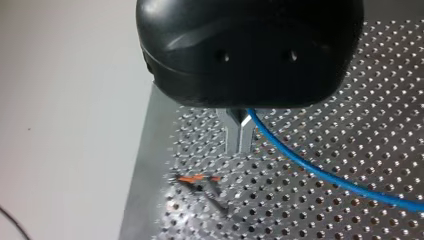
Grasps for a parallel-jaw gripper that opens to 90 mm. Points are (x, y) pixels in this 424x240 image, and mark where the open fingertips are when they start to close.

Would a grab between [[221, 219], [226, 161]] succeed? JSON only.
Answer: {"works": false, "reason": "slips"}

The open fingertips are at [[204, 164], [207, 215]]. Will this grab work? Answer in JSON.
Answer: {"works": true}

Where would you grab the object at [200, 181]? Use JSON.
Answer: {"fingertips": [[194, 207], [197, 172]]}

